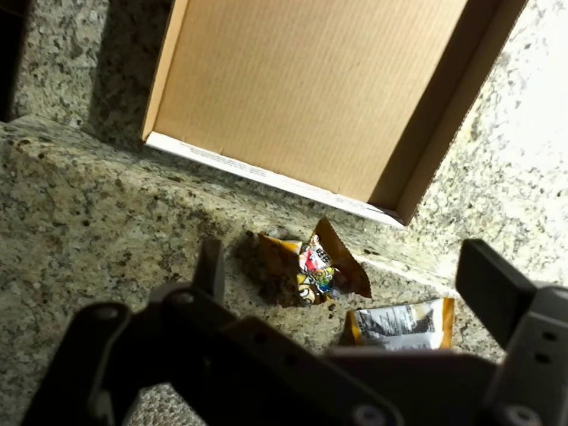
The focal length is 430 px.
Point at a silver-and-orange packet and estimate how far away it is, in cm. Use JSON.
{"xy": [402, 322], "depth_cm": 45.8}
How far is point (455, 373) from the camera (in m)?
0.09
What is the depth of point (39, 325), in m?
0.44
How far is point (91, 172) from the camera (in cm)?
39.0
